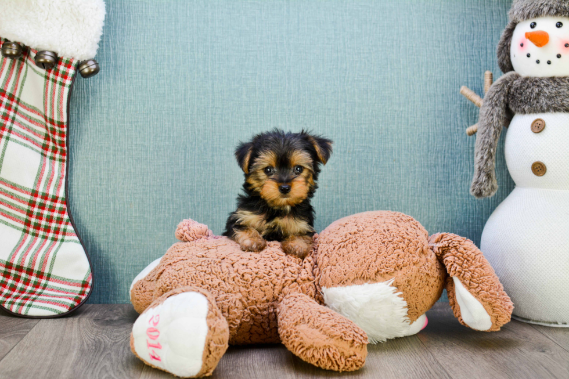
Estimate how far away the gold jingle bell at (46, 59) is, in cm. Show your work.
Edges: (34, 59), (57, 59)
Real size ≈ 3.2 cm
Apparent size = 57 − 34 = 23 px
Focal length ≈ 590 px
Distance from the camera = focal length × real size ÷ apparent size = 590 × 3.2 ÷ 23 = 82.1 cm
